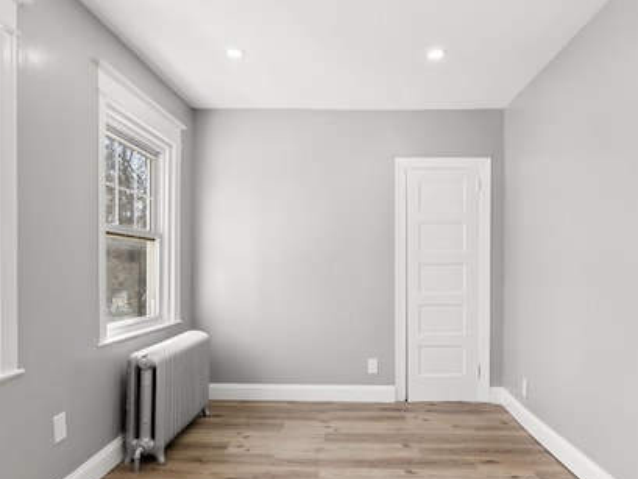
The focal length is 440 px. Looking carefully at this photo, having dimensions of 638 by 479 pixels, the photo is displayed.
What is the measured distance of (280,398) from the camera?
12.2ft

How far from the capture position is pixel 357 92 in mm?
3436

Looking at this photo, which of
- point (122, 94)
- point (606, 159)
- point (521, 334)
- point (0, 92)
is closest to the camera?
point (0, 92)

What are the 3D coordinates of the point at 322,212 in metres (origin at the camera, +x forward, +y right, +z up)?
(3.78, 0.04, 0.21)

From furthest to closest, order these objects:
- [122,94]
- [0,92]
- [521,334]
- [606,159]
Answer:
[521,334]
[122,94]
[606,159]
[0,92]

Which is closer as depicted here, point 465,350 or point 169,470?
point 169,470

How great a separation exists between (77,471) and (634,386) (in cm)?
271

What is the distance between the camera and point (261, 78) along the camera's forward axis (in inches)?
127

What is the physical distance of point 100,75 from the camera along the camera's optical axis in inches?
99.6

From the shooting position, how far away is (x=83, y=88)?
2385 mm

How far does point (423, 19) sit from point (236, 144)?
195 cm

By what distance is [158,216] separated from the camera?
135 inches

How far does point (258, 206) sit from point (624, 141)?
265 centimetres

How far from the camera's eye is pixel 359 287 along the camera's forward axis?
3729mm

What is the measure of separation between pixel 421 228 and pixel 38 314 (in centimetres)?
279

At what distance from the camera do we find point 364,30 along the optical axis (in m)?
2.54

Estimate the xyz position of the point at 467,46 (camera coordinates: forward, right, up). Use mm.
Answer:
(2707, 900, 1157)

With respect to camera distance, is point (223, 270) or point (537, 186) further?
point (223, 270)

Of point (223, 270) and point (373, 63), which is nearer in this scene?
point (373, 63)

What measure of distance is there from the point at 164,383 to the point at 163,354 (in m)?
0.16

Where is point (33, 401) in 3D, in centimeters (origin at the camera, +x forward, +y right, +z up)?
(193, -124, -71)

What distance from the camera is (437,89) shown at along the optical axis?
132 inches

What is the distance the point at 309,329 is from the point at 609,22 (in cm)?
285
